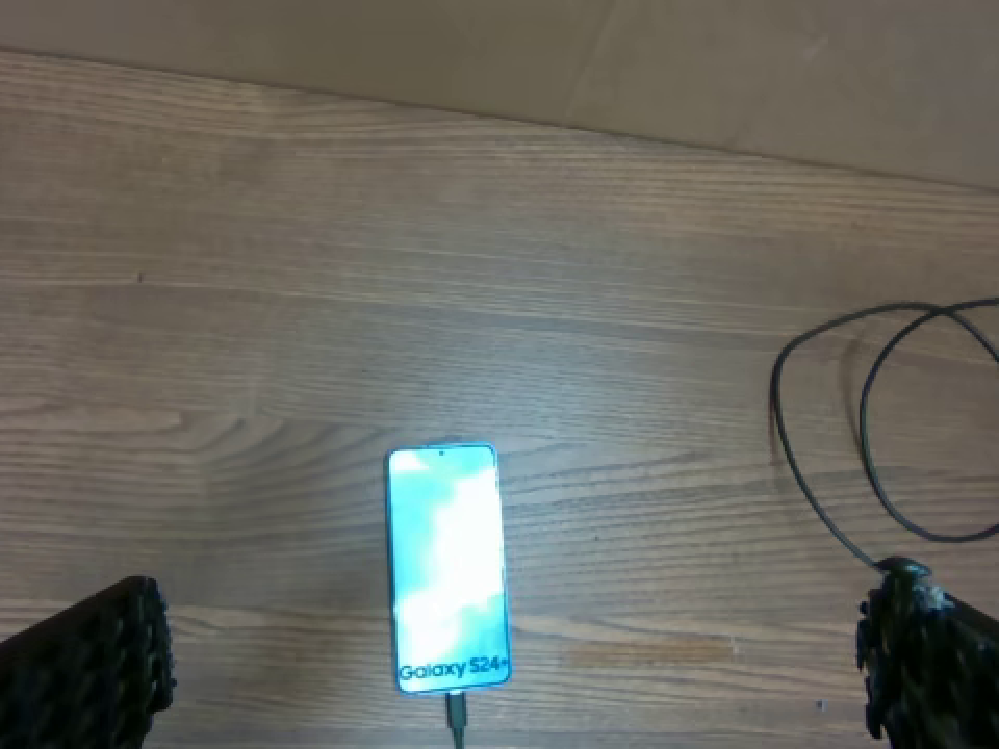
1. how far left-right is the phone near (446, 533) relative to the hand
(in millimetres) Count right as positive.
-35
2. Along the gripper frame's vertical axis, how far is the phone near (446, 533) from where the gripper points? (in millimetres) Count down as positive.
225
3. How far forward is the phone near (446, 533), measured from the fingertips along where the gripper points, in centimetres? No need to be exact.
29
